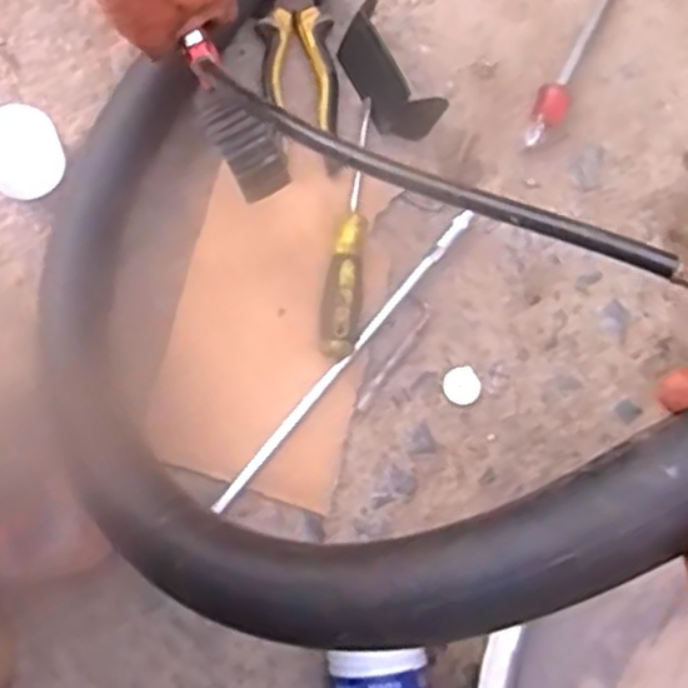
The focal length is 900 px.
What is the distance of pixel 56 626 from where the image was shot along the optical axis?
0.613m

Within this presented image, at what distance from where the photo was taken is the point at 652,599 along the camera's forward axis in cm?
62.2

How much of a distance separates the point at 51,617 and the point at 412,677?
9.61 inches

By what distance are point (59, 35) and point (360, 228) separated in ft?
0.944

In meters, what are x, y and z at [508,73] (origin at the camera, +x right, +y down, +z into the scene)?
(0.130, -0.215, 0.710)

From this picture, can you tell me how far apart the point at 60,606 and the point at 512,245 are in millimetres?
411

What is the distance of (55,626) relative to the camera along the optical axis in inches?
24.13

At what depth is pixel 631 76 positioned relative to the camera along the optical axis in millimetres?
701

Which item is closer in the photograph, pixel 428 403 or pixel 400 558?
pixel 400 558

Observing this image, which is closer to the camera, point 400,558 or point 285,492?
point 400,558

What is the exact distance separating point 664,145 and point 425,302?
0.222 meters

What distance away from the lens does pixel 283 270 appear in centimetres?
64.5

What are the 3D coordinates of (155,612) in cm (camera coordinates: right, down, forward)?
(-13.0, 18.3, 62.2)

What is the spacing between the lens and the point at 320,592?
0.435 m

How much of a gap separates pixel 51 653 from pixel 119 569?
0.228 feet

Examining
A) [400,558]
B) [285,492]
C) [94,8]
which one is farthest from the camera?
[94,8]

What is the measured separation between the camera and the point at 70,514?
614 millimetres

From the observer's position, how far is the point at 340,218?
0.646 m

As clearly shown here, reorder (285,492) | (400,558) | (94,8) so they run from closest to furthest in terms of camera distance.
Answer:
(400,558)
(285,492)
(94,8)

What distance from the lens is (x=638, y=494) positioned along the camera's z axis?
1.233 feet

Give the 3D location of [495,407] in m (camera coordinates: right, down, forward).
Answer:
(0.108, 0.044, 0.661)

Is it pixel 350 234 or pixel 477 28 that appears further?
pixel 477 28

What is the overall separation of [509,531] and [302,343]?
0.274m
